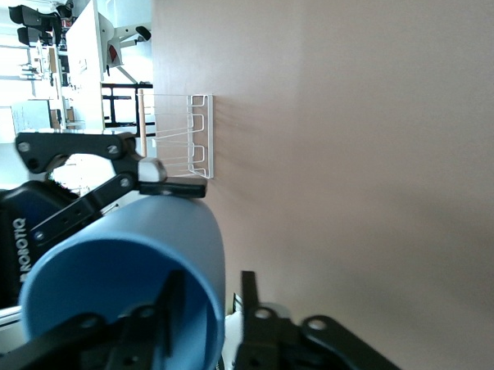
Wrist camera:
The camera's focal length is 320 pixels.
(1) Vertically, in the gripper's view, how far is the light-blue cup at (111,268) from the jaws' center line?
Solution: up: 0.4 cm
(2) what sideways move puts the gripper in line with the light-blue cup at (111,268)?
Solution: left: 5.9 cm
(3) Given the gripper's current pointing direction, how far ahead of the fingertips is the light-blue cup at (111,268)?
Solution: 1.8 cm
